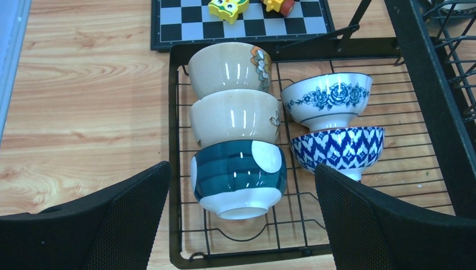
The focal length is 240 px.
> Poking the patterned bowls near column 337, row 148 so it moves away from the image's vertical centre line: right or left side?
left
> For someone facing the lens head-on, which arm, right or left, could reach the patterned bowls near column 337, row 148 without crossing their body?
left
